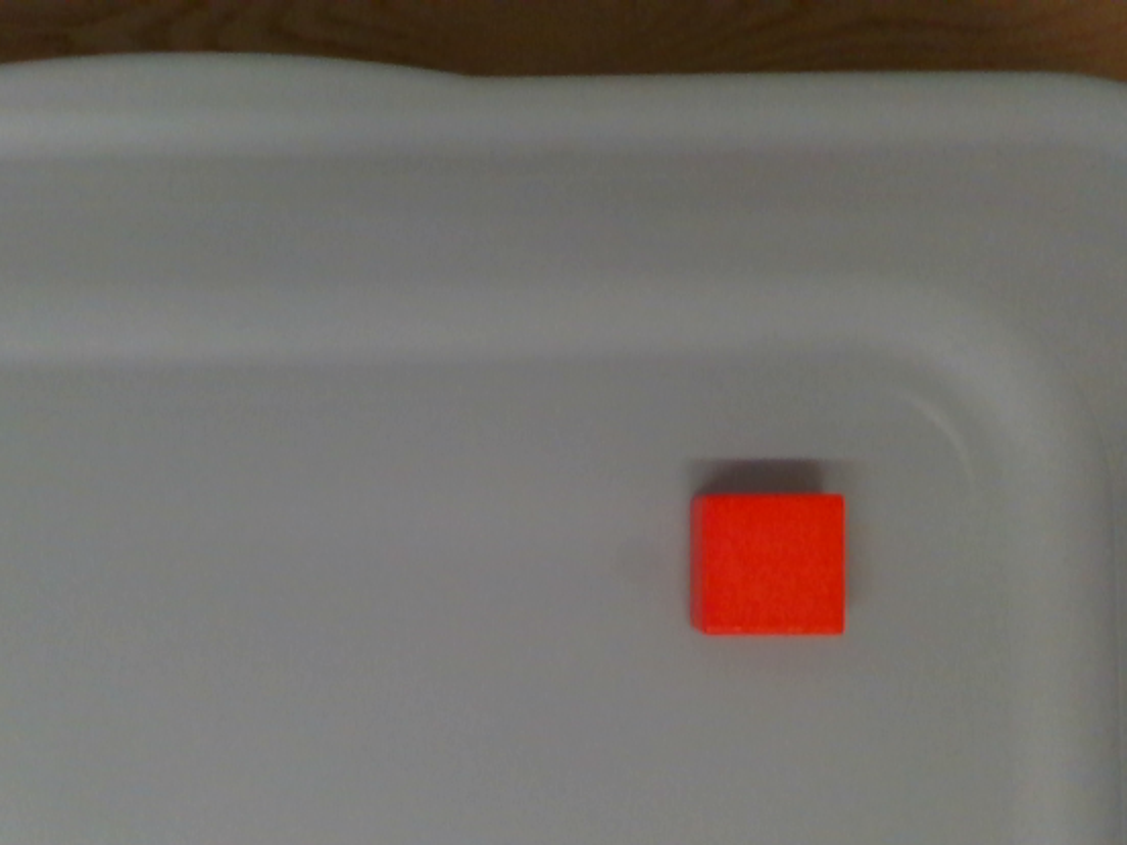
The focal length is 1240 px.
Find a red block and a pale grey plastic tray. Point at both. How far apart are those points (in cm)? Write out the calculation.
Red block: pixel (766, 550), depth ≈ 39.4 cm
Pale grey plastic tray: pixel (280, 407), depth ≈ 41.0 cm
Difference across the image ≈ 16.3 cm
Depth difference = 41.0 - 39.4 = 1.6 cm
Total distance = √(difference across the image² + depth difference²) = √(16.3² + 1.6²) = 16.4 cm
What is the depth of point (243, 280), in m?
0.408
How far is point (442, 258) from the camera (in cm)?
41.2
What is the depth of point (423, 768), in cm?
41.0
